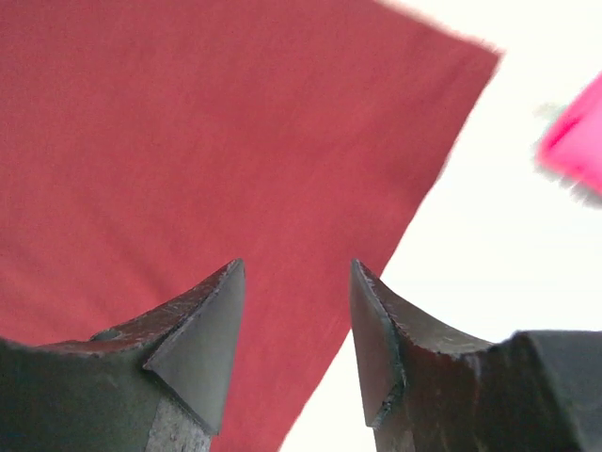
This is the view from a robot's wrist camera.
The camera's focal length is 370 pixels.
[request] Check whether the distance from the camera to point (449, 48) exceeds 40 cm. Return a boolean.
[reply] false
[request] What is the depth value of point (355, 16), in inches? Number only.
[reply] 10.0
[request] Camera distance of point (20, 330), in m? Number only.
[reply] 0.341
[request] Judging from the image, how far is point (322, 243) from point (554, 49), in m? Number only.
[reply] 0.216
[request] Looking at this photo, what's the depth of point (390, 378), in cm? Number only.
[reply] 7.2
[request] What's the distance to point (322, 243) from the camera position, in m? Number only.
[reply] 0.303
